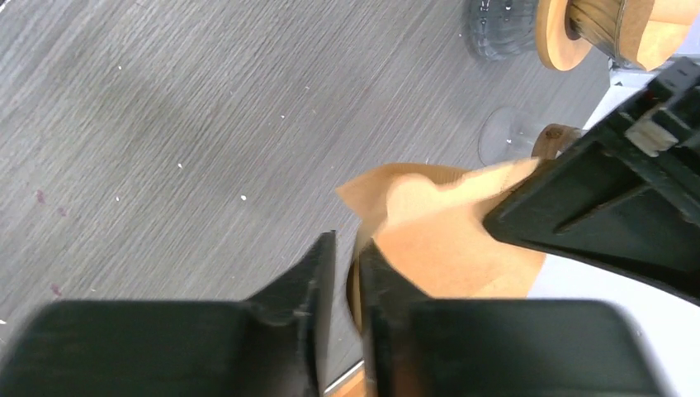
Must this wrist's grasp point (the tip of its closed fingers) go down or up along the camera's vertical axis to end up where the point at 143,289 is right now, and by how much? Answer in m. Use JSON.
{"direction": "down", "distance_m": 0.059}

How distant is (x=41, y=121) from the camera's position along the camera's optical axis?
22.2cm

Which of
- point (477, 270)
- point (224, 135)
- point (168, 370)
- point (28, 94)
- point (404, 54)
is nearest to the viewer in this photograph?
point (168, 370)

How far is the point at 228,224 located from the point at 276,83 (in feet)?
0.43

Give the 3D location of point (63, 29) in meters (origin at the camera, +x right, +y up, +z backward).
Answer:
(-0.174, 0.103, -0.213)

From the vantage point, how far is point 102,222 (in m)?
0.26

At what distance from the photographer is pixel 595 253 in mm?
143

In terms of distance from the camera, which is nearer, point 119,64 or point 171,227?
point 119,64

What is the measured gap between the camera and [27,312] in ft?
0.83

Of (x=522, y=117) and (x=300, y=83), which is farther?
(x=522, y=117)

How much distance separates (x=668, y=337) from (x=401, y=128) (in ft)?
1.64

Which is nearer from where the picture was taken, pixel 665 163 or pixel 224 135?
pixel 665 163

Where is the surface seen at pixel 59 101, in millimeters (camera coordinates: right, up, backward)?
(-185, 62, -223)

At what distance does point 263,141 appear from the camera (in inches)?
12.45

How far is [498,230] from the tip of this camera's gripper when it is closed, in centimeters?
7.6

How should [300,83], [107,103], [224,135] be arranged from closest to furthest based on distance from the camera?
1. [107,103]
2. [224,135]
3. [300,83]

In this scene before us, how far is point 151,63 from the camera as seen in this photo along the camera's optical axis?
0.24 m

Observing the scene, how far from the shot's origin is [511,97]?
20.54 inches

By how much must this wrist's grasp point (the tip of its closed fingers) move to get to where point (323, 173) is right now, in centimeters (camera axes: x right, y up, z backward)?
(-2.6, 4.4, -21.8)

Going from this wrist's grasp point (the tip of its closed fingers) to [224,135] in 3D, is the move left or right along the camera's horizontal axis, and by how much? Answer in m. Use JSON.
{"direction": "left", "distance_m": 0.102}

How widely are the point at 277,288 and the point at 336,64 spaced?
286 mm

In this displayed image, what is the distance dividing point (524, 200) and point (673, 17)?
0.994ft

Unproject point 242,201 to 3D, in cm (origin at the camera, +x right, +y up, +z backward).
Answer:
(-10.0, -0.1, -32.4)

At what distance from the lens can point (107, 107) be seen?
9.42 inches

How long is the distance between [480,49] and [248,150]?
0.29 meters

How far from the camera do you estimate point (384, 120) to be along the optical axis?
0.39 meters

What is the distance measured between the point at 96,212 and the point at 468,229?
0.841ft
